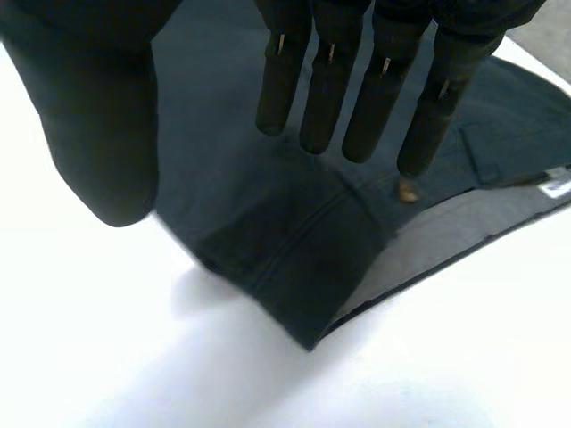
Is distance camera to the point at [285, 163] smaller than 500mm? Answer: Yes
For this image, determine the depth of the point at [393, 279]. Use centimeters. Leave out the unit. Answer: 27.1
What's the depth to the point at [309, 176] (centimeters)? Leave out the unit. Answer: 29.3
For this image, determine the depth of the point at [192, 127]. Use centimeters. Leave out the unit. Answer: 30.6
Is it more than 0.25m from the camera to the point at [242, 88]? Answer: Yes
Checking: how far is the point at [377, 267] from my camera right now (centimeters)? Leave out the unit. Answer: 27.1
